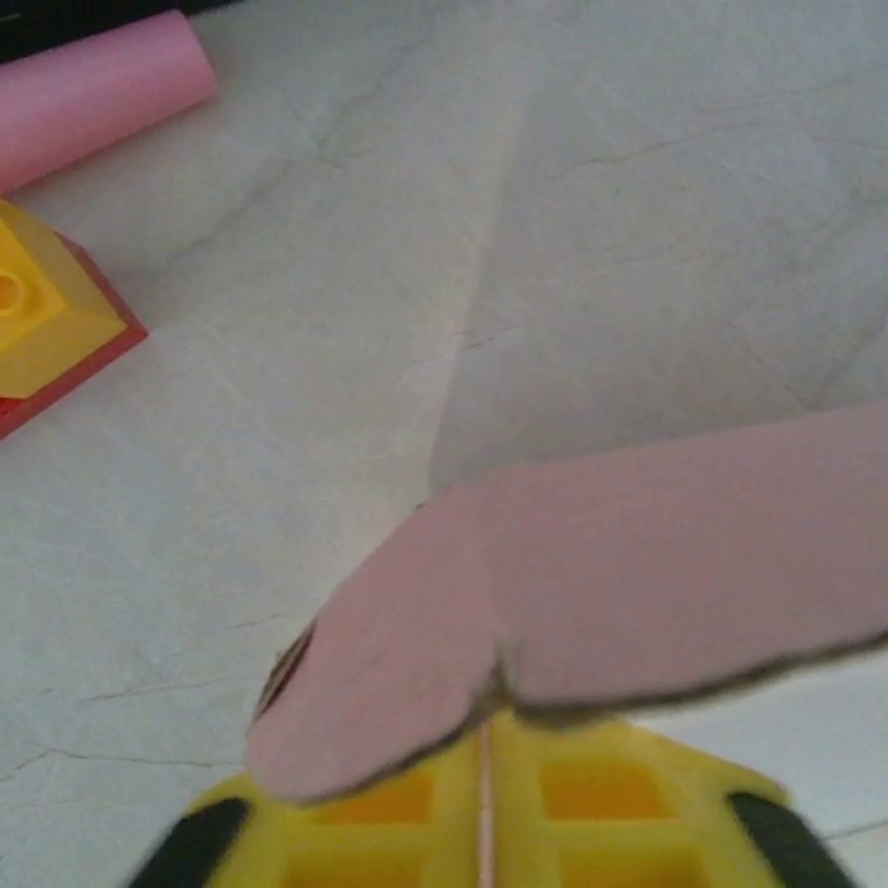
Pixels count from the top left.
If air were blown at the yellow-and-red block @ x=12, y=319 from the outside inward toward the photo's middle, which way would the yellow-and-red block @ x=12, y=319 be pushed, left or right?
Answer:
right
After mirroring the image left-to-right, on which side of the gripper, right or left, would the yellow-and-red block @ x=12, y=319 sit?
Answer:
right
